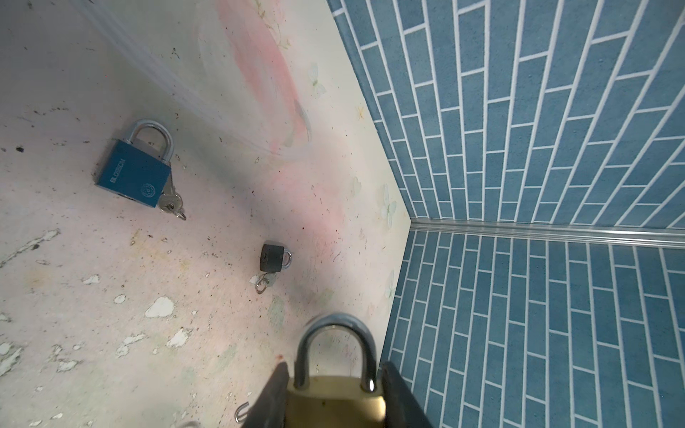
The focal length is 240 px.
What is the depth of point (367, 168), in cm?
53.3
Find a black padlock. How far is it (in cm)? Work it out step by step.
Location: (274, 253)
Edge pixels: (274, 271), (277, 245)
Size in pixels = sqrt((277 - 274)^2 + (271 - 245)^2) = 26 px
True size ≈ 3.2 cm
Distance from the camera = focal length * true size / size in pixels = 240 * 3.2 / 26 = 29.5 cm
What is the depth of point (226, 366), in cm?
27.5
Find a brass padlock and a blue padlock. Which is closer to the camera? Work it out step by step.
Brass padlock: at (331, 402), depth ≈ 8.0 cm
Blue padlock: at (134, 176), depth ≈ 18.2 cm
Comparison: 8.0 < 18.2
Answer: brass padlock
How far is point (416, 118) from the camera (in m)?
0.534
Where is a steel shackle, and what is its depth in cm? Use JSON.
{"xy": [143, 123], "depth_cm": 19.1}
